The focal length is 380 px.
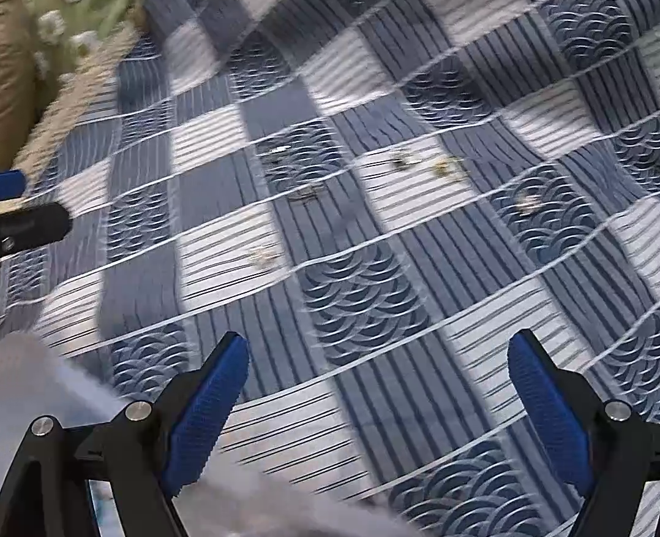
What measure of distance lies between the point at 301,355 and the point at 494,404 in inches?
4.51

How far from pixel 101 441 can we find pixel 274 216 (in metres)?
0.221

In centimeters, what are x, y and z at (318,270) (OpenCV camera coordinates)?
(-0.8, 0.1, 24.7)

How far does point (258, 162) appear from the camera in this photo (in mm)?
307

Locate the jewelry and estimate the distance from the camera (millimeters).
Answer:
(266,254), 258 millimeters

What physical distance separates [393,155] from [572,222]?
0.496ft

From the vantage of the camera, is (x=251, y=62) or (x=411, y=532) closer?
(x=411, y=532)

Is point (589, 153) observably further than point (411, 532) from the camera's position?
Yes

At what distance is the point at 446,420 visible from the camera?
0.617ft

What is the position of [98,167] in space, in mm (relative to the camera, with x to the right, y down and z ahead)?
(-251, -99, 336)

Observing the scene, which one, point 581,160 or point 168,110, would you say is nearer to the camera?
point 581,160

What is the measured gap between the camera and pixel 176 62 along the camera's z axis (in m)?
0.385

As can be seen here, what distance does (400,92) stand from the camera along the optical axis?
0.321 m

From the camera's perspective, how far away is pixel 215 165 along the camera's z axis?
1.026 ft

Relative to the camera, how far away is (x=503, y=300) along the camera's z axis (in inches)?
8.54

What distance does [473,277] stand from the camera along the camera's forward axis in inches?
9.03

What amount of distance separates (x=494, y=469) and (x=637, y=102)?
1.046 feet

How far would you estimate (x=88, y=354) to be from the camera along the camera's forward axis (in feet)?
0.767
